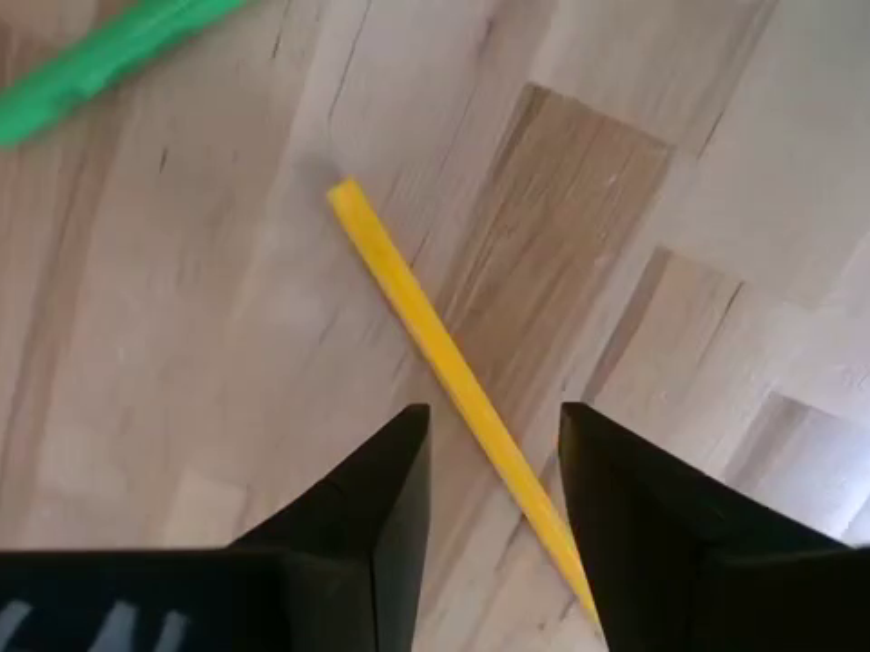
To crop the bright green pen @ (111, 71) out of the photo while keeping the yellow pencil @ (463, 388), which edge should you trim from: bottom or top?
A: top B: bottom
A
In the camera's view, which way, right or left, should the bright green pen @ (111, 71) be pushed to move it away from the gripper?
A: left B: right
A
In a 1x2 grid whose cells are indexed by increasing x, which cell contains the bright green pen @ (111, 71), column 1 or column 0?
A: column 0 B: column 1
A
Sorting the yellow pencil @ (463, 388) and the bright green pen @ (111, 71) by pixel row counted from the top, largest first, which ends up first in the list: the yellow pencil @ (463, 388) or the bright green pen @ (111, 71)?
A: the bright green pen B: the yellow pencil
B
